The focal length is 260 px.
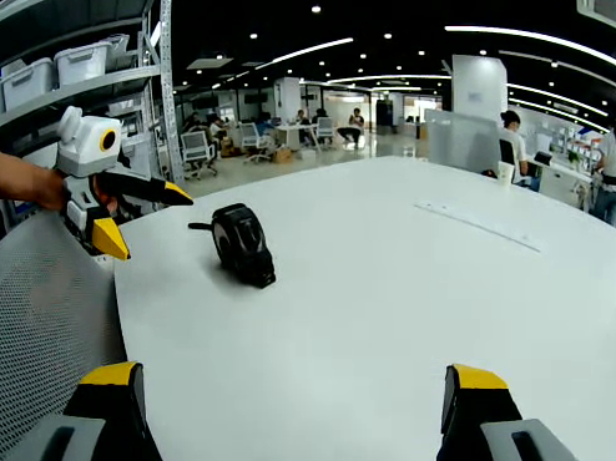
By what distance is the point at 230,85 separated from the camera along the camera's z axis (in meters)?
5.080

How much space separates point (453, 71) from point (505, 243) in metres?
5.612

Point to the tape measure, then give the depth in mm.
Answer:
(242, 241), 294 mm

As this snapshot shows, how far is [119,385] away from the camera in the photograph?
0.068 meters

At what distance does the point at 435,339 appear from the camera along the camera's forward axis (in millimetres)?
217

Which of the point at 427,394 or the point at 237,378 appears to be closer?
the point at 427,394

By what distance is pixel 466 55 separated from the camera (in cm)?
372.3

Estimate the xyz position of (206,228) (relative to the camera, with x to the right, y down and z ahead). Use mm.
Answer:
(-190, -4, 469)

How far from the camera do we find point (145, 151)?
1017 millimetres

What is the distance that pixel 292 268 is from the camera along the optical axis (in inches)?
13.36

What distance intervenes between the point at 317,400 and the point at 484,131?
4.755ft

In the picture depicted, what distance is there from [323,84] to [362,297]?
597.9 centimetres

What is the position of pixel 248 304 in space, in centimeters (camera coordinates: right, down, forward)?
(-6.5, 8.1, 27.7)

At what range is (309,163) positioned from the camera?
4.342m

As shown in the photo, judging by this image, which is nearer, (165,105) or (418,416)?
(418,416)

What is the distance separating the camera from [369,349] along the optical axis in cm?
21.5

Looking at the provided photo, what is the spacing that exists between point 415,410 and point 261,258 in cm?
22.8

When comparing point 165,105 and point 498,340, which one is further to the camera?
point 165,105
